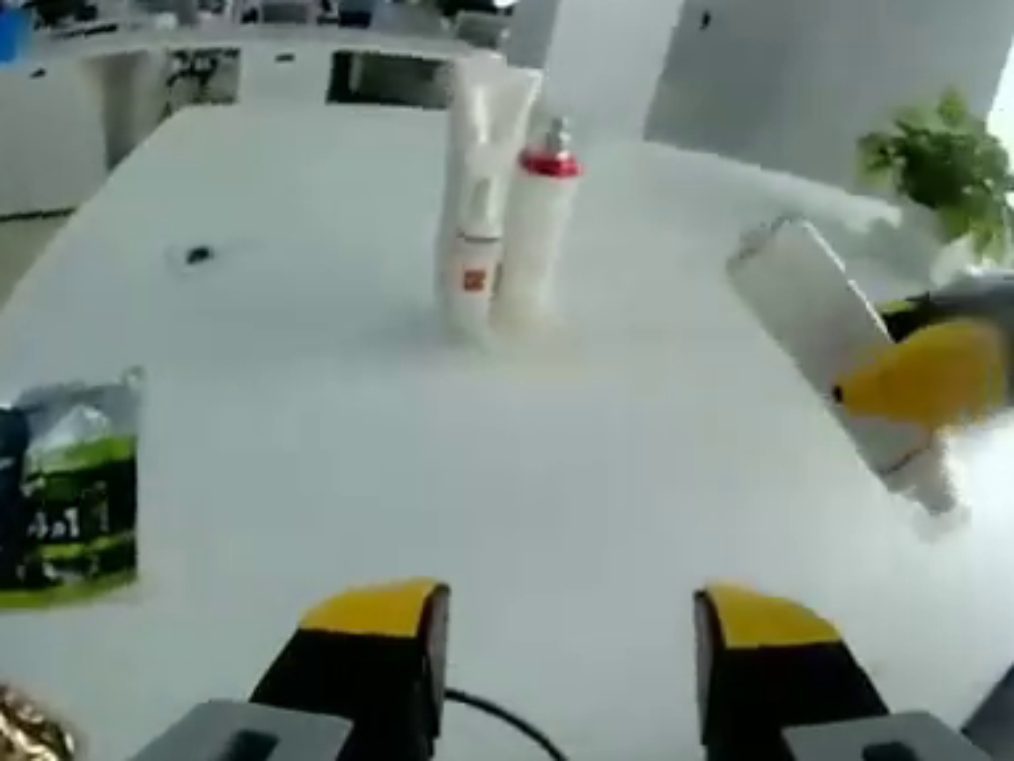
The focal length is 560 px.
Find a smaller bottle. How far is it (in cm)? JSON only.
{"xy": [545, 181], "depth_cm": 37.1}
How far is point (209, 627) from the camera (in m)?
0.171
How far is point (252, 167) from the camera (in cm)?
58.2
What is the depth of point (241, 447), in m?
0.256
